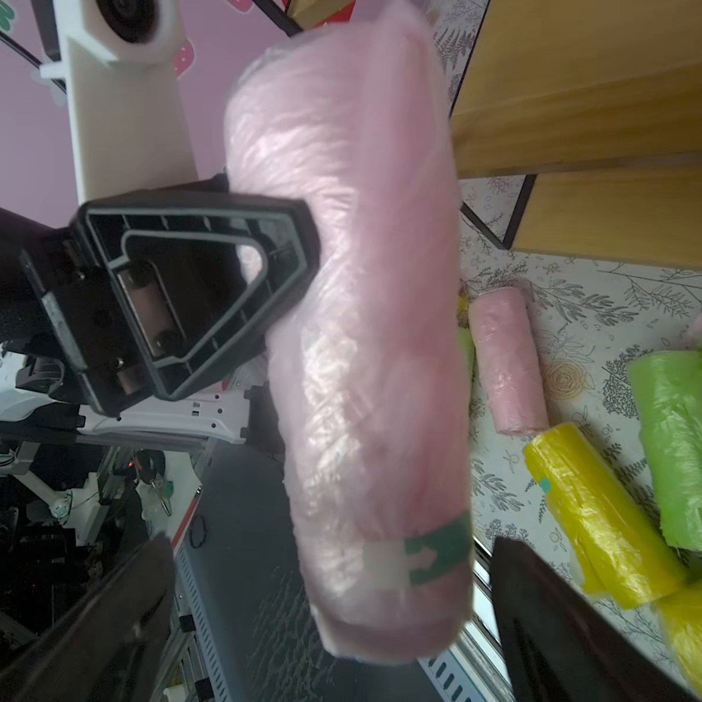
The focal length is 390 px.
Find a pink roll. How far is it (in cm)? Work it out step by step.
Location: (496, 313)
Edge pixels: (495, 290), (520, 433)
Size in the image = sqrt((520 - 495)^2 + (433 - 290)^2) = 145 px
Physical size: about 14.3 cm
Depth = focal length * physical size / size in the image = 390 * 14.3 / 145 = 38.5 cm
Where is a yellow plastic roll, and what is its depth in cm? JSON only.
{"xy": [629, 564], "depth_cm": 29.7}
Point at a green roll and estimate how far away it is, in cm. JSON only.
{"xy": [687, 434], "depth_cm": 28.8}
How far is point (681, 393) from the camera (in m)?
0.295
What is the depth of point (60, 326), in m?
0.145
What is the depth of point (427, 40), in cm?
9.2
